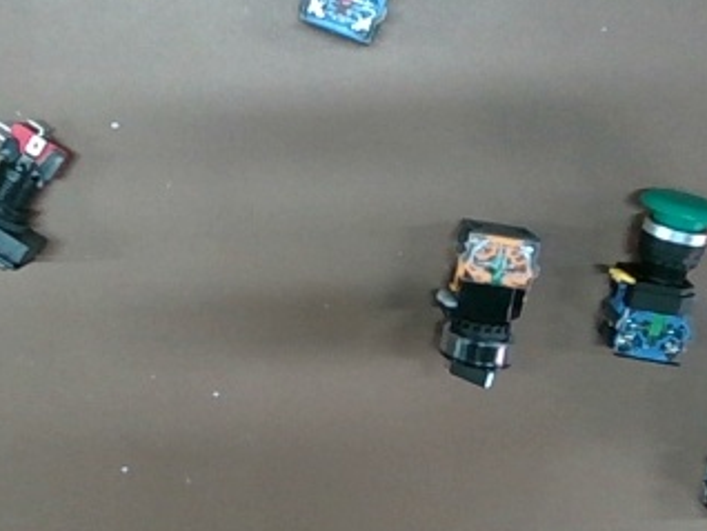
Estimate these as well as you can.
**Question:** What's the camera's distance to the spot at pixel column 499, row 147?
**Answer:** 41.1 centimetres.

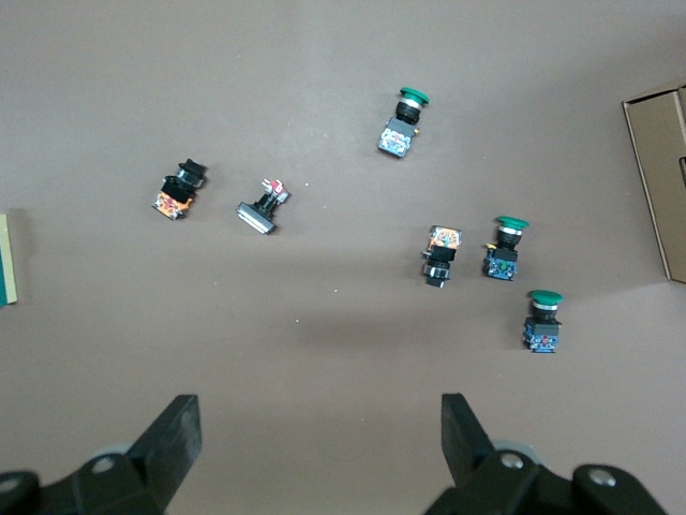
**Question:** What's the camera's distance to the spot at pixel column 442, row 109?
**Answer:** 52.0 centimetres.

